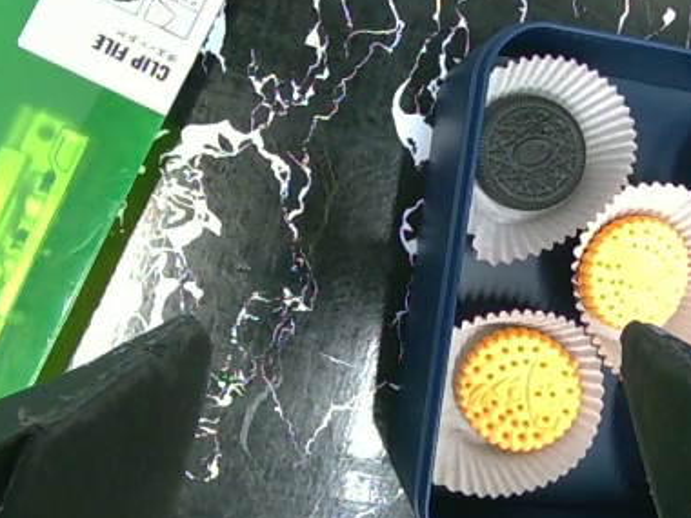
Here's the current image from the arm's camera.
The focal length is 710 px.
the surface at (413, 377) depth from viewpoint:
0.261 meters
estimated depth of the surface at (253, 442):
0.284 meters
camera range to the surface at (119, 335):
0.277 meters
